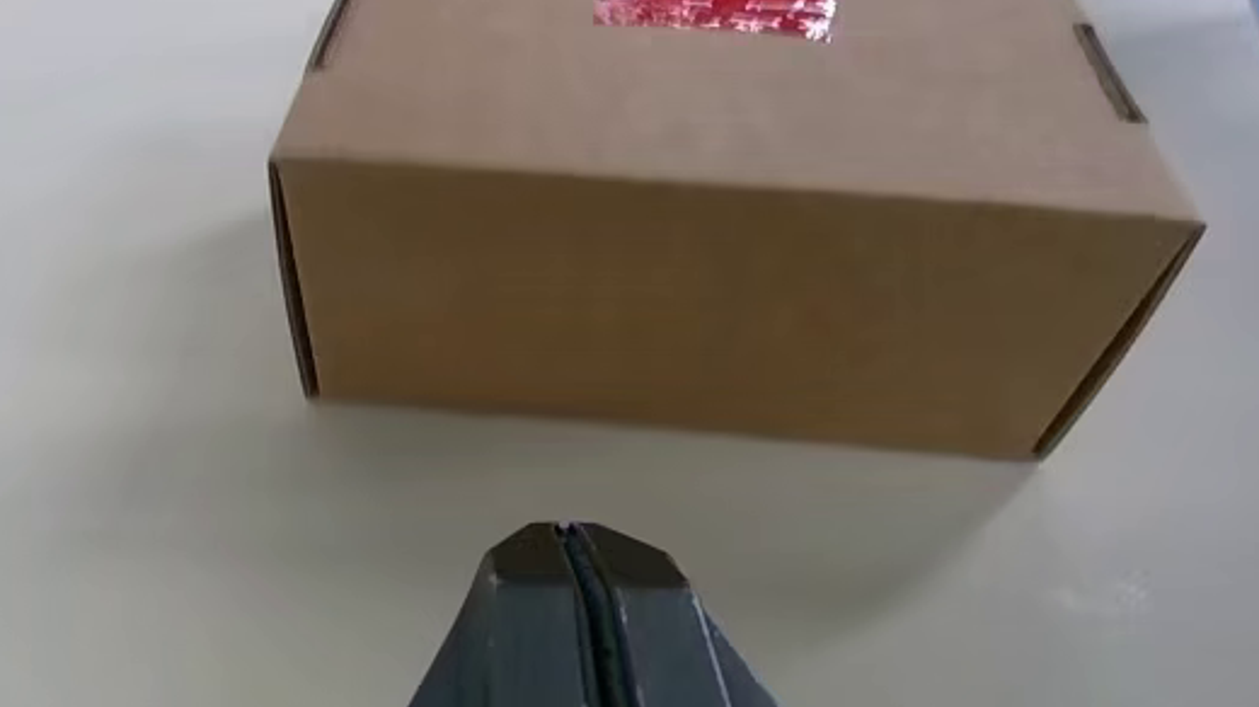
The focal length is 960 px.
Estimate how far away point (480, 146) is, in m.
0.165
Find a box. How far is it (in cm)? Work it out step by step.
Pixel: (727, 187)
Edge pixels: (279, 135), (1197, 217)
Apparent span = sqrt((1197 - 279)**2 + (217 - 135)**2) = 922 px
True span ~ 15.6 cm
Depth = focal length * true span / apparent span = 960 * 15.6 / 922 = 16.2 cm
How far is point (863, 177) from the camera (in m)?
0.161
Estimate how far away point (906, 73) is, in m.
0.181
